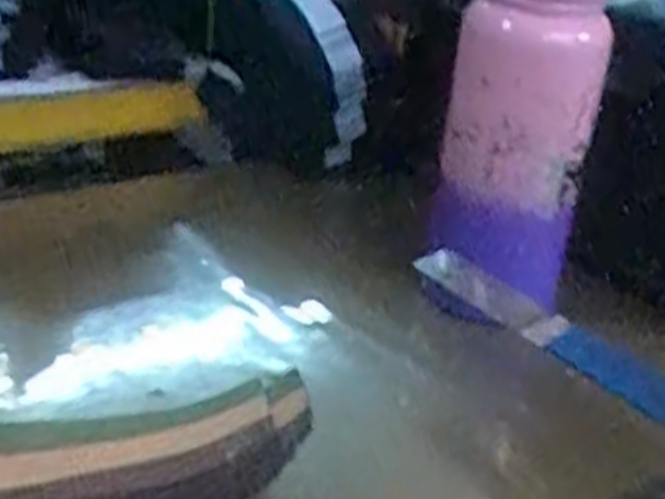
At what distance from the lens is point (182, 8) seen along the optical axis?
0.94m

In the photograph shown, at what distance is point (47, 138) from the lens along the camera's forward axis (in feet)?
2.80

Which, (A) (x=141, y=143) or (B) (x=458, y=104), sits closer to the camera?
(B) (x=458, y=104)

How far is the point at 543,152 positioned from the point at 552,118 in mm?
22

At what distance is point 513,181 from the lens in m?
0.67

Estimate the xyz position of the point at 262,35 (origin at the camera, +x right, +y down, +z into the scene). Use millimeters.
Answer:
(-56, -172, 886)

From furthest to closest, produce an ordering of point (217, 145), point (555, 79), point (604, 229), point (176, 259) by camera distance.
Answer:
point (217, 145), point (176, 259), point (604, 229), point (555, 79)

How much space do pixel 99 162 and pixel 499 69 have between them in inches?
15.72

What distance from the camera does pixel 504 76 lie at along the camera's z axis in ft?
2.12

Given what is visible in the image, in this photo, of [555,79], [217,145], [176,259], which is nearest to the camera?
[555,79]

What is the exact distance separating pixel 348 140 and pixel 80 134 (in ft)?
0.70

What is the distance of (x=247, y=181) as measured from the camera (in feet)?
3.31

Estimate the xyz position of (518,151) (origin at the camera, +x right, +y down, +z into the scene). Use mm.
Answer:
(110, -58, 647)

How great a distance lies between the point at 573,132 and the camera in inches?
26.21

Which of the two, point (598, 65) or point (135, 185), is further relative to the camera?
point (135, 185)

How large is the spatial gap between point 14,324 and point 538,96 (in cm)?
40.0

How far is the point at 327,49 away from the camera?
81.7 cm

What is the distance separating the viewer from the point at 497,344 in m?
0.74

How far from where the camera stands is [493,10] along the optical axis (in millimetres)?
635

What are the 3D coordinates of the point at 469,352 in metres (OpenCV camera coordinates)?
(0.094, 0.070, 0.748)

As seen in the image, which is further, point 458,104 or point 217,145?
point 217,145

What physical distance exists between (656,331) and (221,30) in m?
0.40

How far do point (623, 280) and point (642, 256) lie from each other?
0.79 inches
